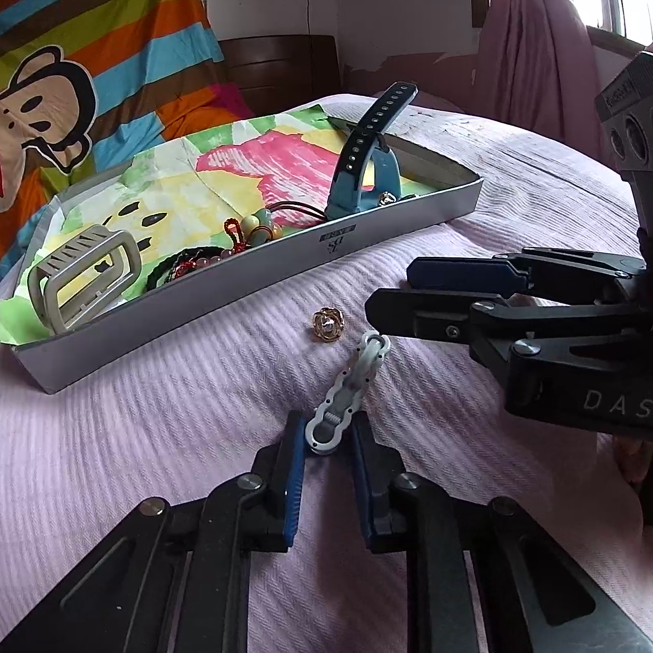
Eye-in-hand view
Q1. To get to the grey tray at [233, 280], must the white hair clip move right or left in the picture?
A1. Left

Q2. Check this for me: is the small gold earring wider than 3 cm? Return a boolean.
A2. False

Q3. If the gripper fingers can only open to 3.1 cm, is the white hair clip too wide to fit between them? Return a boolean.
A3. False

